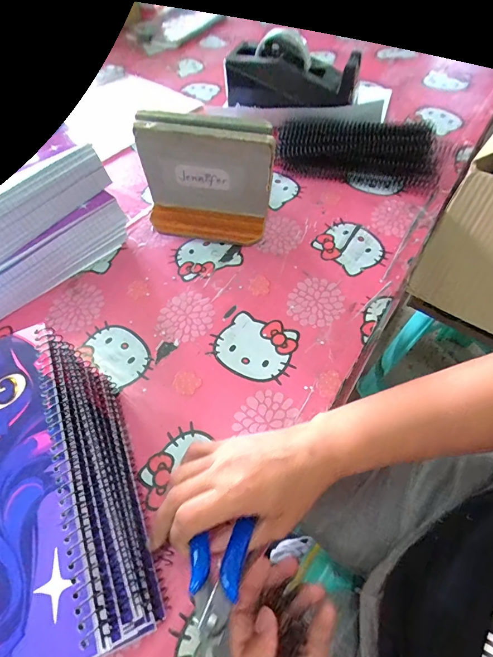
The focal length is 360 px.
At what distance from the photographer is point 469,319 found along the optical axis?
46.1cm

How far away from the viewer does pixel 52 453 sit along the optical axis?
0.693ft

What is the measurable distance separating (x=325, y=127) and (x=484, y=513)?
501mm

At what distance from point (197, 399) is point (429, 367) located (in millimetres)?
1156

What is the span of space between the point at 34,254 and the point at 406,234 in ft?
1.451

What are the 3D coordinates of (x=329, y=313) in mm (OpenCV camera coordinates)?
(90, -16, 394)

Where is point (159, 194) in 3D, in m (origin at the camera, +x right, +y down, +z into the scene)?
(-0.110, -0.169, 0.457)

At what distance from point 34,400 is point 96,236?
27.2 cm

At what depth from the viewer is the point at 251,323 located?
0.393 meters

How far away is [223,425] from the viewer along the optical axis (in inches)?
13.18

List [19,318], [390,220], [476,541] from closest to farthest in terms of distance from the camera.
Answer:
[476,541], [19,318], [390,220]

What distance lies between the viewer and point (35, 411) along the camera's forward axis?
22.7 centimetres

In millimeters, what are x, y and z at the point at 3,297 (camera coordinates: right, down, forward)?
(-266, -34, 396)

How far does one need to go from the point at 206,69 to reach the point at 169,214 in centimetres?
49.2

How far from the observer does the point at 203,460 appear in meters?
0.266

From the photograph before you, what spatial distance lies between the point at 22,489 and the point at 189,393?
169 millimetres

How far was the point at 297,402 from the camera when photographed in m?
0.342

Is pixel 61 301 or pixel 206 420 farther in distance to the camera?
pixel 61 301

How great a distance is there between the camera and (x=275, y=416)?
1.104ft

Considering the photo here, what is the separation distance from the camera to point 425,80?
690mm

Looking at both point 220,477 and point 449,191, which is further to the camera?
point 449,191

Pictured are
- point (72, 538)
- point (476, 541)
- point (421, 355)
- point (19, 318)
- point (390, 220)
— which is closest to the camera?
point (72, 538)

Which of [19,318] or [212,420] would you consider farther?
[19,318]
